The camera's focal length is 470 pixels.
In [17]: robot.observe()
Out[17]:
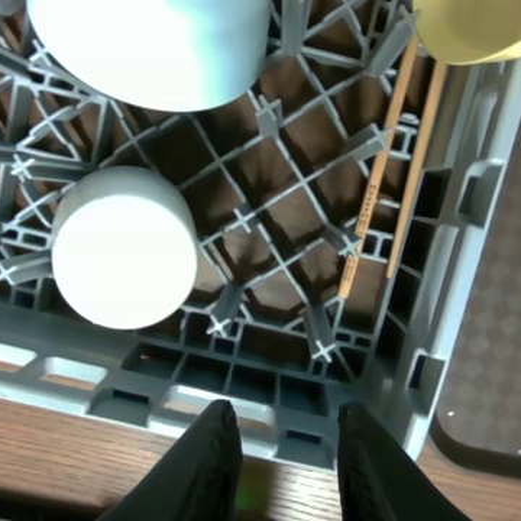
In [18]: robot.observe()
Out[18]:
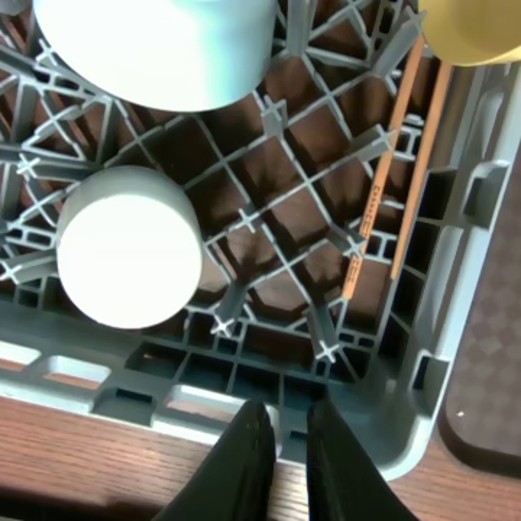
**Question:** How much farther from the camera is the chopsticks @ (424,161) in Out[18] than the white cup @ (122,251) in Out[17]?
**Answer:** 102 mm.

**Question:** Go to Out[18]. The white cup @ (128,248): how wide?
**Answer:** Around 57 mm.

